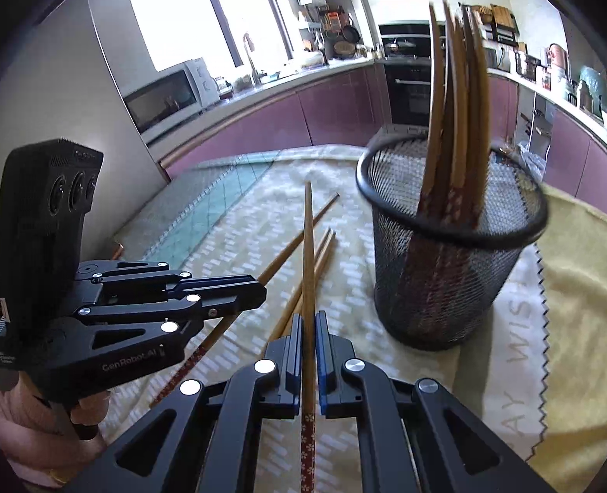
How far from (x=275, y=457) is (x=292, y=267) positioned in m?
0.15

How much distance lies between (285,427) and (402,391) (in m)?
0.09

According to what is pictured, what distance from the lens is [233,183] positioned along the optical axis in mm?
351

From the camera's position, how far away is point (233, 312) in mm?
128

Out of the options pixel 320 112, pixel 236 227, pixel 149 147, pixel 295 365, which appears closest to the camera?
pixel 295 365

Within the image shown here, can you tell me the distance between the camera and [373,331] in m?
0.14

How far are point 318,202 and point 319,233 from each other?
0.05 metres

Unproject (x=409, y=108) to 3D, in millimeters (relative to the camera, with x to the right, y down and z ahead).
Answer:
(1003, -1340, 1834)

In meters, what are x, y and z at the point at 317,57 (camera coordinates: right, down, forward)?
(0.114, -1.630, 1.564)

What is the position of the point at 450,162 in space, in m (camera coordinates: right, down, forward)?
(0.074, -0.044, 0.099)

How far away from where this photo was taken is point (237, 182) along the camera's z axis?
1.149 feet

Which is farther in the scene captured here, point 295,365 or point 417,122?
point 417,122

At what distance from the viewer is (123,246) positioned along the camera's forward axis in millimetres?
335

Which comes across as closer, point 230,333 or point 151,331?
point 151,331

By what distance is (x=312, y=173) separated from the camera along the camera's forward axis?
0.974ft

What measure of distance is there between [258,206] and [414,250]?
22.8 centimetres

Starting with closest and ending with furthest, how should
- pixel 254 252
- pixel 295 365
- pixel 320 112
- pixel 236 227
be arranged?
pixel 295 365
pixel 254 252
pixel 236 227
pixel 320 112

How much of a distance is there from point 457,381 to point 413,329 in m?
0.05

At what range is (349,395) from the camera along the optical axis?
6.6cm

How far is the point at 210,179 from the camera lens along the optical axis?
396mm

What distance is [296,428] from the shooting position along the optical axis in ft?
0.36

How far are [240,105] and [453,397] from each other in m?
0.90
